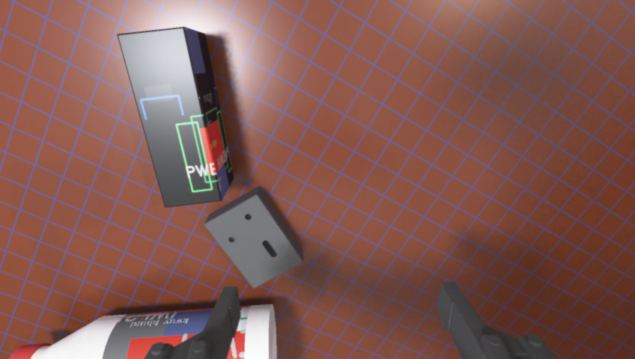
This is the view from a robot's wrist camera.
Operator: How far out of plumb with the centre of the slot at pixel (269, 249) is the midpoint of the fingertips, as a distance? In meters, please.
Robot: 0.04 m
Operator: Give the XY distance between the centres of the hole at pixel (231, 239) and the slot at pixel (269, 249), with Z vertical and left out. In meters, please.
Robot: 0.03 m
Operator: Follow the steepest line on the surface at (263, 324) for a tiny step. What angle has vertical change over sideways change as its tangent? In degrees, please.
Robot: 75 degrees
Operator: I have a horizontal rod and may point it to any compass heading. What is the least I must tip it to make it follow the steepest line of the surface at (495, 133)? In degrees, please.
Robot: 0 degrees
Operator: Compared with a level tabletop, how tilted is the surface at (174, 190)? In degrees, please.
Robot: 0 degrees
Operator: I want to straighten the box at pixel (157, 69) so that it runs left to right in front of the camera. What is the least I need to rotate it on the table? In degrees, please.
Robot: 84 degrees
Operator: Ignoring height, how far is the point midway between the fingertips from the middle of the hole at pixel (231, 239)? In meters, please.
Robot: 0.06 m
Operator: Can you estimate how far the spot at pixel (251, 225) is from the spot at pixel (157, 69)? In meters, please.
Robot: 0.11 m
